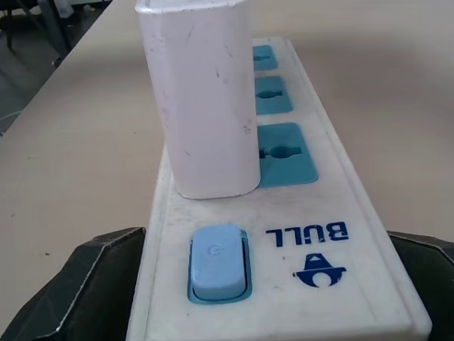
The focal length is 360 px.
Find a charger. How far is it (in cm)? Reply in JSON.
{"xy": [204, 96], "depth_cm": 7.2}
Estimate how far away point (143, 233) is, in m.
0.096
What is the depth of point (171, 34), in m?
0.065
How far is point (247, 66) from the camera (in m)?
0.072
